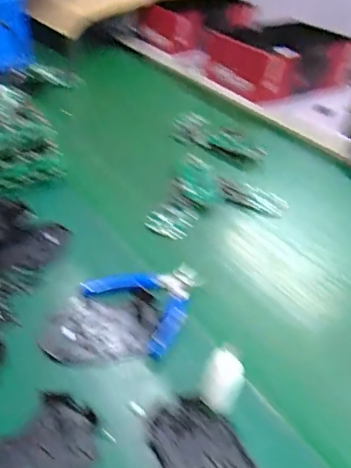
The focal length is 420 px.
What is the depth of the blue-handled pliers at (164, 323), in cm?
44.2
